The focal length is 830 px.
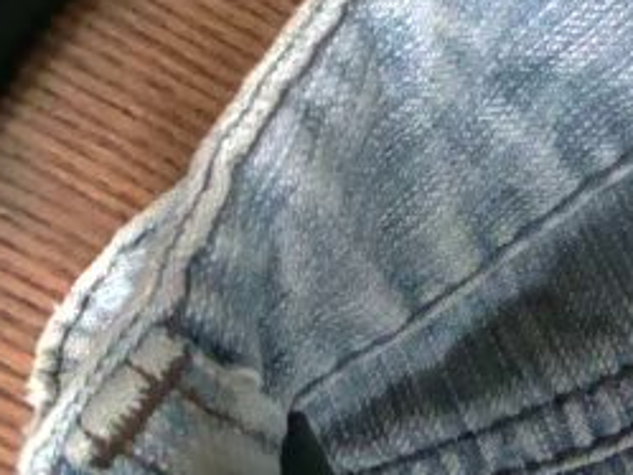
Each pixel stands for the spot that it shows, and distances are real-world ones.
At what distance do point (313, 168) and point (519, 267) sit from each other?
29 mm

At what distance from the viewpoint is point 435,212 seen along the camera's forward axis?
9.6cm

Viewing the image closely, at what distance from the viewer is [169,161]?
3.70 inches

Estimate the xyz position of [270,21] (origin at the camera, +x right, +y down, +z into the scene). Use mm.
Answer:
(-5, -25, 92)

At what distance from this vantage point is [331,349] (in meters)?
0.10

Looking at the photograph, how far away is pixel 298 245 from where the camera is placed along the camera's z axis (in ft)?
0.30

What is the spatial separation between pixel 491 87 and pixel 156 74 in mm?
38

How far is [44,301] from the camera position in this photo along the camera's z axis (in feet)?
0.31

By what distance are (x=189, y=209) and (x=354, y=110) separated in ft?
0.07

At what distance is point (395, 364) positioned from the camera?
10.0 centimetres

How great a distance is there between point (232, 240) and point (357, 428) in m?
0.03

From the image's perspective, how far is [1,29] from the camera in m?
0.08

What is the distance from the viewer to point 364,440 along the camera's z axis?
4.00 inches

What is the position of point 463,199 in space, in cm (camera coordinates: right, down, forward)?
(1.6, -0.5, 9.7)

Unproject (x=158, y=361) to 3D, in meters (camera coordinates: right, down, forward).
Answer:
(-0.015, 0.012, 0.080)

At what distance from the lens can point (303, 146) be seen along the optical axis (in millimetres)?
89

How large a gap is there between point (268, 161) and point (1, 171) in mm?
31
